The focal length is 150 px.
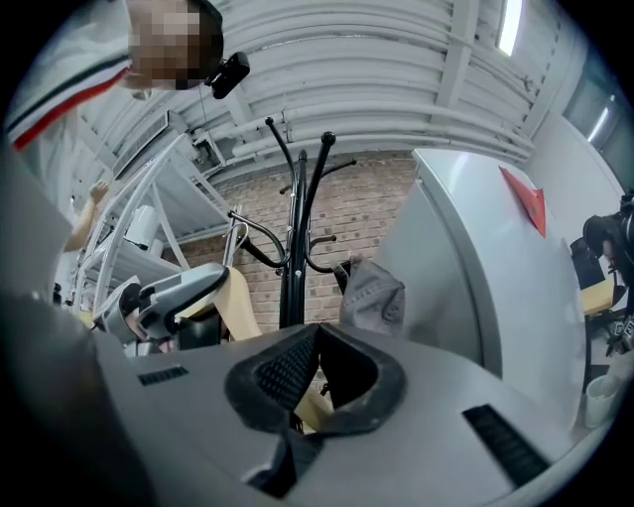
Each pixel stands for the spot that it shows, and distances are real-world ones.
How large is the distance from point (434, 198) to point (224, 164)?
157.3 centimetres

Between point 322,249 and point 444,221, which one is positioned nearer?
point 444,221

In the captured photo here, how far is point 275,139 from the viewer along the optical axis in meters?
1.00

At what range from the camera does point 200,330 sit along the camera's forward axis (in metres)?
0.14

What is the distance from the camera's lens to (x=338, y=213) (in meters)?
0.97

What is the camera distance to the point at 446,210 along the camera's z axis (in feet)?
0.68

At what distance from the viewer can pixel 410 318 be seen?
0.36 meters

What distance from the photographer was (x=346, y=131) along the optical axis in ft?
3.25

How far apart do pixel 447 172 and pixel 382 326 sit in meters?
0.31

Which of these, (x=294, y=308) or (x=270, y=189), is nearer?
(x=294, y=308)

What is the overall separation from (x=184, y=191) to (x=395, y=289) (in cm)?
104.0

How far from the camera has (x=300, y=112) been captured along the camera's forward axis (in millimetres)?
837

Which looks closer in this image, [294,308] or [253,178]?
[294,308]

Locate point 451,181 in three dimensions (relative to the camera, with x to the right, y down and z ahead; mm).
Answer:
(248, -133, 202)

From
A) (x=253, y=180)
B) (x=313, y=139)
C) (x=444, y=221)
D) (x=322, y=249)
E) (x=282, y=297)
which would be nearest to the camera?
(x=444, y=221)

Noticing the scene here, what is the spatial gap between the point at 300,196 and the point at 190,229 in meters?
1.13

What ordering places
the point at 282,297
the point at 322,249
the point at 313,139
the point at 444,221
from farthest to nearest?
1. the point at 313,139
2. the point at 322,249
3. the point at 282,297
4. the point at 444,221

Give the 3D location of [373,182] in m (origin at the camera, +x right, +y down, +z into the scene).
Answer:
(0.431, -0.547, 1.040)

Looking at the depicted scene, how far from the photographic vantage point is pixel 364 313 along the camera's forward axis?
0.21m

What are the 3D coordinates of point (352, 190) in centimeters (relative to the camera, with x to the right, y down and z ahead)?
(26.0, -45.7, 102.9)

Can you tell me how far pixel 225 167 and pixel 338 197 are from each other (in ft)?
4.27

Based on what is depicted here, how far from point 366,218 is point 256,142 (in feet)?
3.53

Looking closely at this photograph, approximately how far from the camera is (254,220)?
1059 millimetres
